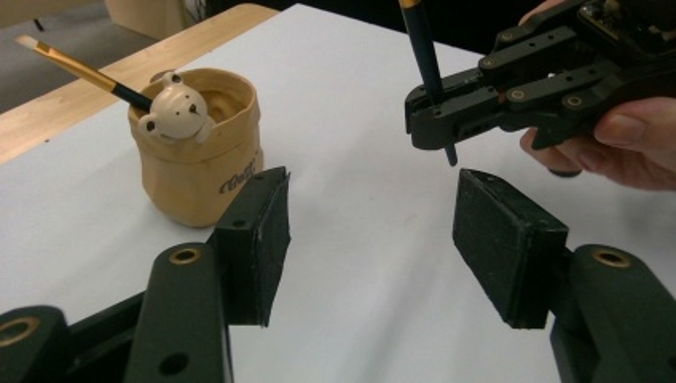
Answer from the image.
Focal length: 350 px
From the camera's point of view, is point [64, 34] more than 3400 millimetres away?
No.
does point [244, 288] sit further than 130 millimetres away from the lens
No.
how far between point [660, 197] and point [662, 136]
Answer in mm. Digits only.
213
